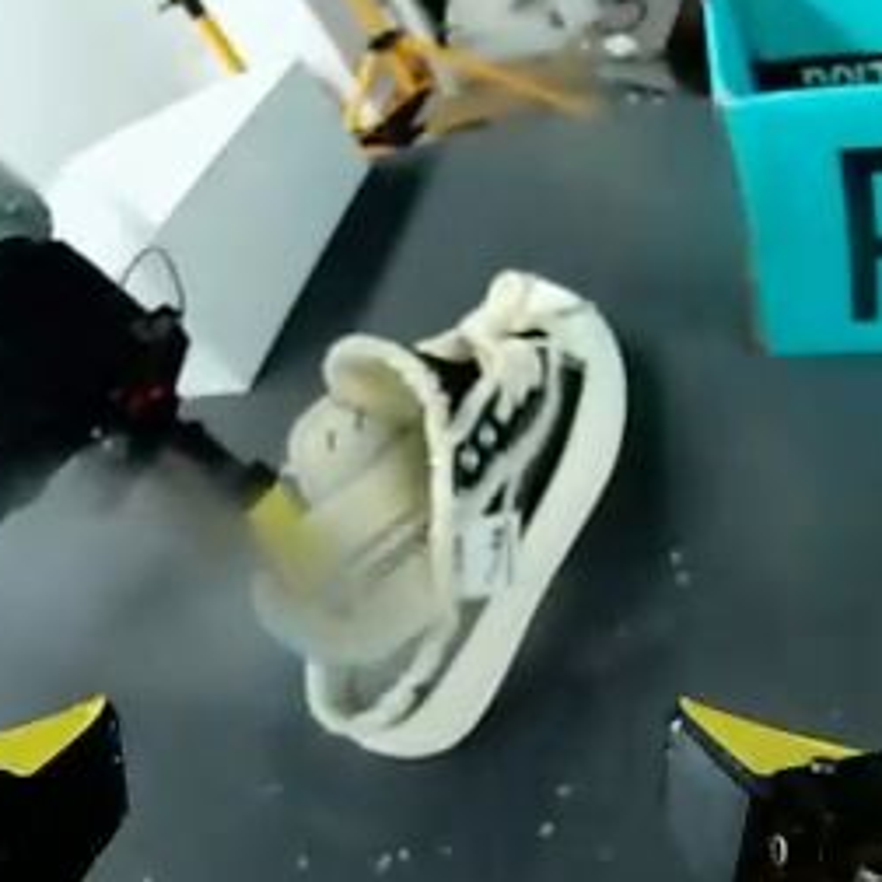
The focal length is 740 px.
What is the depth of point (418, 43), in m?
2.006
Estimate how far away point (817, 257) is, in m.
0.294
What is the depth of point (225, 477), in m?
0.278
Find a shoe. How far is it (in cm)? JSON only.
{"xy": [453, 460], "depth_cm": 29.5}
